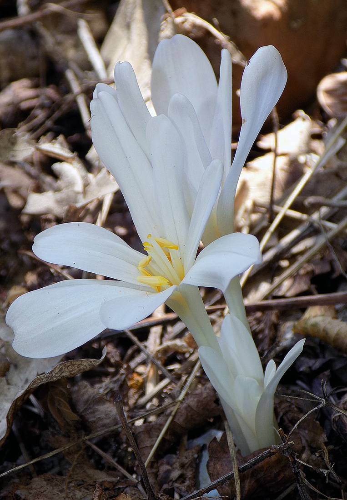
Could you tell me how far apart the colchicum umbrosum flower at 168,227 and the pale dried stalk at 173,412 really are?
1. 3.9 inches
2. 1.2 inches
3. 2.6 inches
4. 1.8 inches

4

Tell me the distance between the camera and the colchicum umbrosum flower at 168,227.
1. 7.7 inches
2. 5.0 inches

2

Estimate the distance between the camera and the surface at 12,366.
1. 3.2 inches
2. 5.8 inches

2

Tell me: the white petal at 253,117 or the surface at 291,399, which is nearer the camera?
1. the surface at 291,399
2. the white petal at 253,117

2

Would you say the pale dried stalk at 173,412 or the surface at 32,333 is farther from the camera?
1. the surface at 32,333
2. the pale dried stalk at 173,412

2

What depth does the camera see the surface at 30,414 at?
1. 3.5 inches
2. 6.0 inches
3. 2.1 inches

2

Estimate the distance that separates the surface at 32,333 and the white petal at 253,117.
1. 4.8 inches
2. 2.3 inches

2

